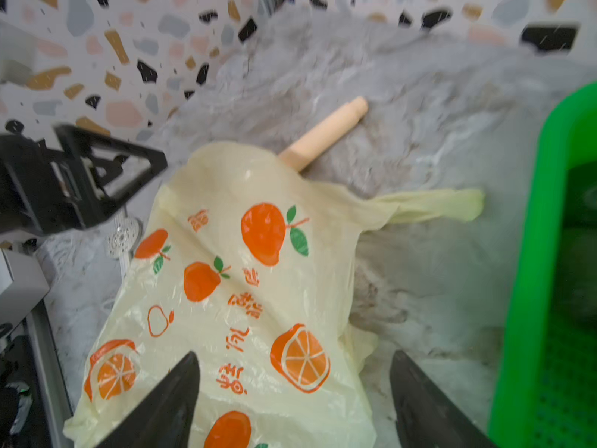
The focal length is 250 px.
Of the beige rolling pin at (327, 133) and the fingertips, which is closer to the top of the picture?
the beige rolling pin at (327, 133)
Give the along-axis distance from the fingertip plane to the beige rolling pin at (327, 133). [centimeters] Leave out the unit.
29.1
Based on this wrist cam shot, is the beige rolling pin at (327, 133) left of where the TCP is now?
no
